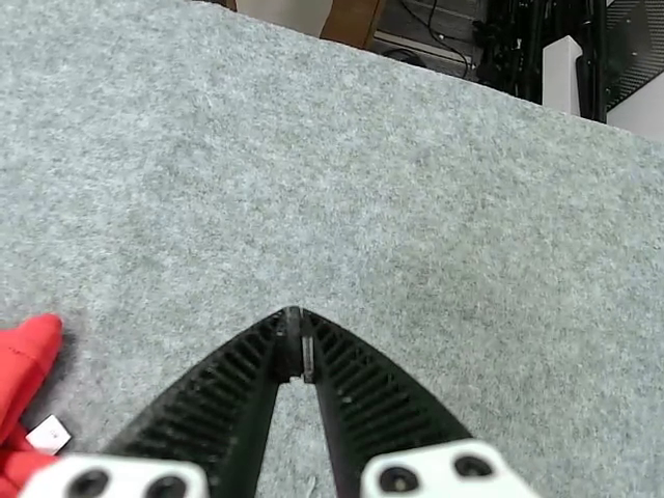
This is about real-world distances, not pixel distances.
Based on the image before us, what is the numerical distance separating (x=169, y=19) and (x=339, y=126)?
137 mm

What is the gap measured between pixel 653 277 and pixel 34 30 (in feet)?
1.379

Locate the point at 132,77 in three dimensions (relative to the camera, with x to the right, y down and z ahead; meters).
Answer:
(-0.120, -0.106, 0.303)

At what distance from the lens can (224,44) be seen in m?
0.316

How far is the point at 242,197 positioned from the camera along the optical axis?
0.932 feet

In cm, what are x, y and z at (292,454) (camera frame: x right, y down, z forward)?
(-1.5, 10.7, 23.9)

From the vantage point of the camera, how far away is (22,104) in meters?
0.290

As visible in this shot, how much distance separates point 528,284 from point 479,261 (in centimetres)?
3.1

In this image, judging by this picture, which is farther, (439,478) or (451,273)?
(451,273)

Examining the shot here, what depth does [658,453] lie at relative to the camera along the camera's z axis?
25.6cm

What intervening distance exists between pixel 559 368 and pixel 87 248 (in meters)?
0.275

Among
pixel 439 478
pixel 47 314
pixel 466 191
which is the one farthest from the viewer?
pixel 466 191

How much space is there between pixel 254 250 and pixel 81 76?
0.160 metres

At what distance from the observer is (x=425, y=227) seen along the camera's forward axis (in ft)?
0.934

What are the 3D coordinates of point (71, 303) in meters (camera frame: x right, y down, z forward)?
(-0.136, 0.033, 0.259)

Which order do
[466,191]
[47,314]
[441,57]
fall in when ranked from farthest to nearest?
[441,57]
[466,191]
[47,314]

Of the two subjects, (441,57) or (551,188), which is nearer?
(551,188)

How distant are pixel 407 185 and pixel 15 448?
253mm

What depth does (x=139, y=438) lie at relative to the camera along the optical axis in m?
0.083

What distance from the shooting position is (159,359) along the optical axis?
0.831 feet

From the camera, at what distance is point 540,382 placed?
263 mm

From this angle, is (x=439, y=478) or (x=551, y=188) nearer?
(x=439, y=478)

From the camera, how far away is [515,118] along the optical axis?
0.314m
